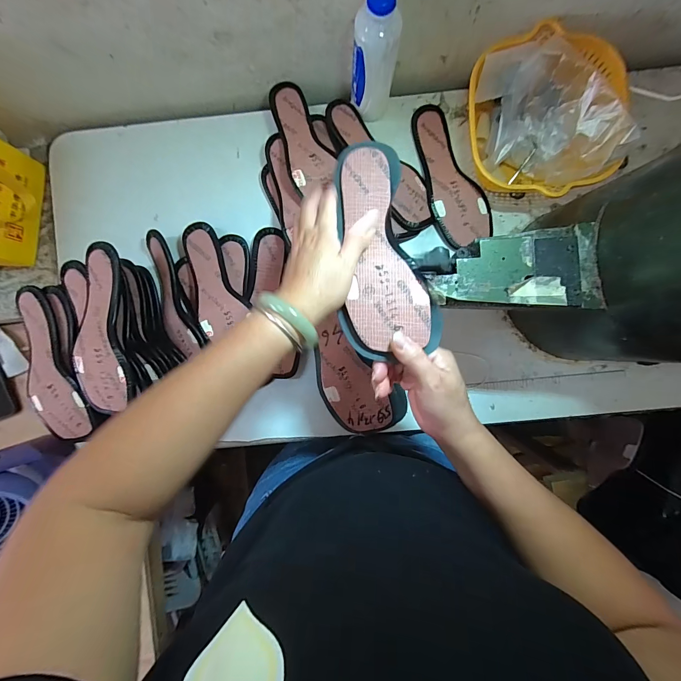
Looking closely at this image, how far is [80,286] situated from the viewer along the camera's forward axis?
1.549ft

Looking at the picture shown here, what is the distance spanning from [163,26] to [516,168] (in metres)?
0.50

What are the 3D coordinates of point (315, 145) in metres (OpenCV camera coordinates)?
(-0.035, -0.277, 0.486)

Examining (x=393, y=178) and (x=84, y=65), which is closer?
(x=393, y=178)

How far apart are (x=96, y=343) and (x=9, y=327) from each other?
29.5cm

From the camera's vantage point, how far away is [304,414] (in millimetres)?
539

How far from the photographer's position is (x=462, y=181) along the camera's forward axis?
1.656ft

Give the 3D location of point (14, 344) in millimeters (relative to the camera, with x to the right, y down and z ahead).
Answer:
(-570, 6, 598)

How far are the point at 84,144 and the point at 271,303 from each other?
482 millimetres

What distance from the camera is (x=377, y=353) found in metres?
0.34

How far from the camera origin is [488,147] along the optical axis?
0.49 meters

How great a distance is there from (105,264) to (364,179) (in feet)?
1.15

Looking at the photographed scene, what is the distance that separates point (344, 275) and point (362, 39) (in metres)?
0.31

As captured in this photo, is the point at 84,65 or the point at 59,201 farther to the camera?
the point at 59,201

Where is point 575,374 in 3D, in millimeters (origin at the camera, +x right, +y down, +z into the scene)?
(358, 51, 522)

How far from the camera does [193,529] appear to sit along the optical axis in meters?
0.91

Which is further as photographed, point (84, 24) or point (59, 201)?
point (59, 201)

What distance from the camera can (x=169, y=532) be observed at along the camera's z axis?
839mm

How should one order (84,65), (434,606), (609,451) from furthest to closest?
(609,451) > (84,65) > (434,606)

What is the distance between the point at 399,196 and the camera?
49.6 cm

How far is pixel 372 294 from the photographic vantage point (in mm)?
340

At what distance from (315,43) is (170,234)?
340mm

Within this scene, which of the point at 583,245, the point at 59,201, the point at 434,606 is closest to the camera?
the point at 434,606
